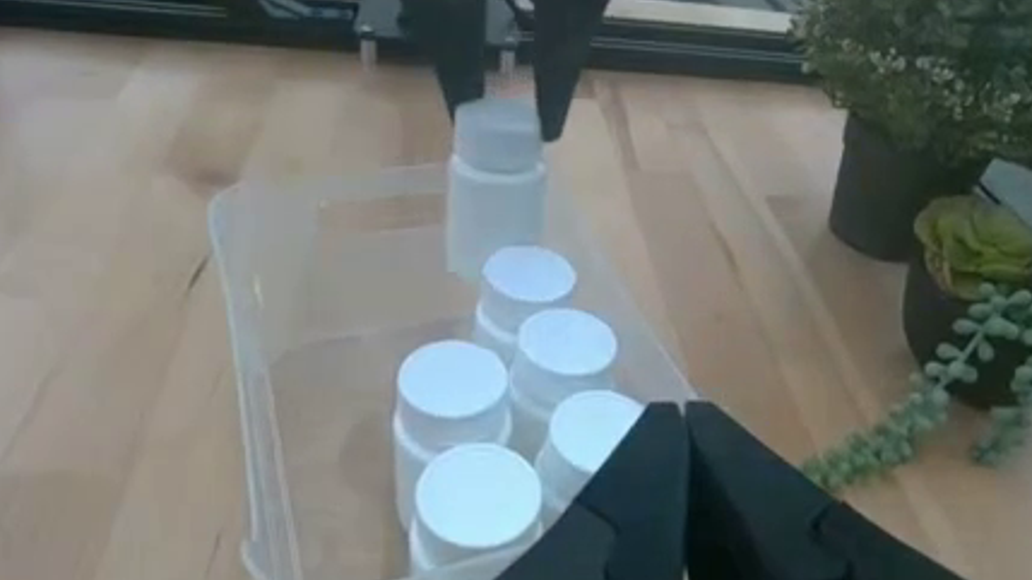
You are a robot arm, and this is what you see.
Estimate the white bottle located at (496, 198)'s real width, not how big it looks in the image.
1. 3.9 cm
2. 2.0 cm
1.
